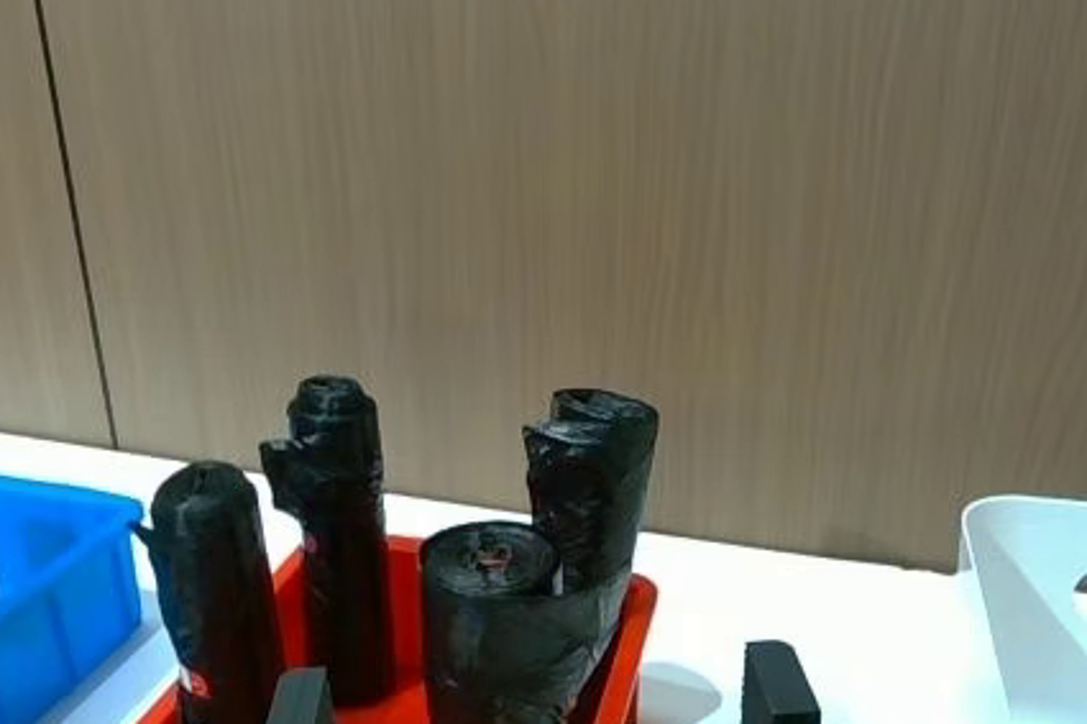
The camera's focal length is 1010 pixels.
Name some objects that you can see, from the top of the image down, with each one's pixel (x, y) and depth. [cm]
black plastic bag roll: [589, 464], 41.1 cm
black plastic bag roll: [328, 474], 44.1 cm

